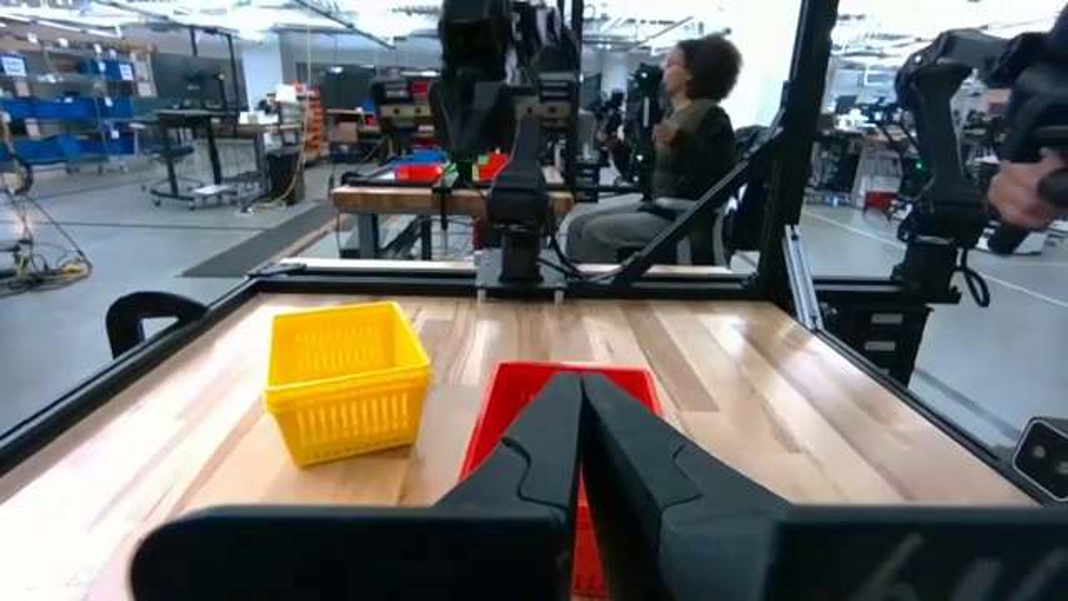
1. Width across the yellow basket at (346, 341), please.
11.4 centimeters
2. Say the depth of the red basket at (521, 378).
41.0 centimeters
